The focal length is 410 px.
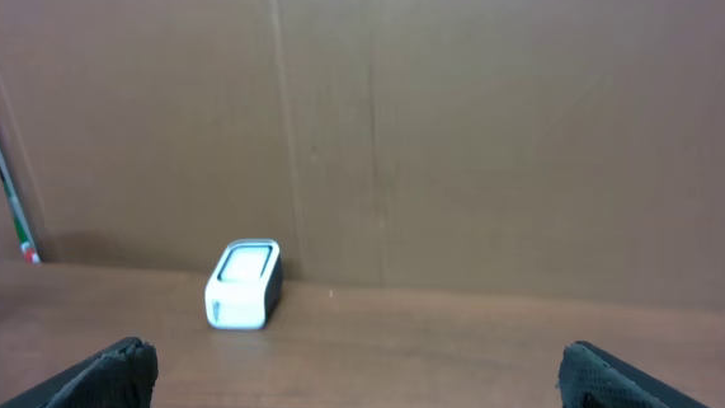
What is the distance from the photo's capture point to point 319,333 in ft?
1.859

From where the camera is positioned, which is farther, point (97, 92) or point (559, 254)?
point (97, 92)

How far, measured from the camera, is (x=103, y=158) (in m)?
0.790

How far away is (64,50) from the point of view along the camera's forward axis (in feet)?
2.418

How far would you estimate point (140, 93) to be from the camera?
2.354ft

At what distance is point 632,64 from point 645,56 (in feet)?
0.049

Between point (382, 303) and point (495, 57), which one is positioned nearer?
point (495, 57)

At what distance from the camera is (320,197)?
0.673 meters

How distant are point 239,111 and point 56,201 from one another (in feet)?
1.668

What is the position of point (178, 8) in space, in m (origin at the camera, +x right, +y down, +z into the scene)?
(-0.286, -0.304, 0.642)

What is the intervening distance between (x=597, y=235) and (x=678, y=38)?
257mm

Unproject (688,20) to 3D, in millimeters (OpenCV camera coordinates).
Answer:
(374, -209, 467)

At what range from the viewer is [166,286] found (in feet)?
2.451

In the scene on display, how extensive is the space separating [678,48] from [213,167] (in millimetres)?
683

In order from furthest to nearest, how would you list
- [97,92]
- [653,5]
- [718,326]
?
[97,92] → [718,326] → [653,5]

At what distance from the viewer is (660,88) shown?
1.620 ft

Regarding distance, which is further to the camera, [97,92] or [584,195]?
[97,92]

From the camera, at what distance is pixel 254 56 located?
2.067 feet

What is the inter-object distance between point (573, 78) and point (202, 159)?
58.8 cm

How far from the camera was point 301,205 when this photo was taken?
68.8 centimetres

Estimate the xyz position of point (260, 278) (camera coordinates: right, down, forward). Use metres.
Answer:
(-0.146, 0.108, 0.593)

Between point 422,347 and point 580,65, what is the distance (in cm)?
40.5

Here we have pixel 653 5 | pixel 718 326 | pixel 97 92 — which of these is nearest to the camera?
pixel 653 5
